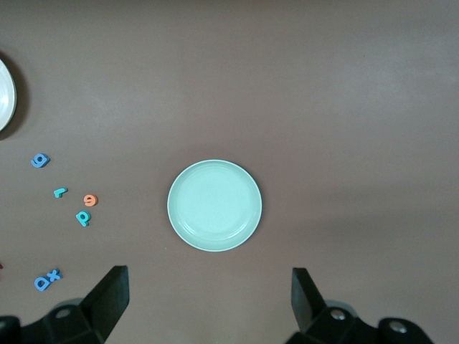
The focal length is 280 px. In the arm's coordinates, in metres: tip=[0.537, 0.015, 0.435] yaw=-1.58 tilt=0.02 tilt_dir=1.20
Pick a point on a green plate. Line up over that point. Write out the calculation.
Green plate: at (214, 201)
Spot straight below the gripper: (228, 179)
Offset right in the picture ≈ -0.032 m
Offset up in the picture ≈ -0.047 m
Picture right, in the arm's axes = (cos(yaw), sin(yaw)) = (cos(-1.58), sin(-1.58)) = (-0.009, -1.000)
Picture up, in the arm's axes = (-sin(yaw), cos(yaw)) = (1.000, -0.009)
Move = offset right × picture right + offset up × picture up = -0.032 × (-0.009, -1.000) + (-0.047) × (1.000, -0.009) = (-0.047, 0.032) m
New position = tip + move = (0.537, 0.015) + (-0.047, 0.032) = (0.490, 0.047) m
Length of the move = √((-0.047)² + 0.032²) = 0.057 m
Lined up before moving (within 0.02 m)? 0.057 ≥ 0.02, so no
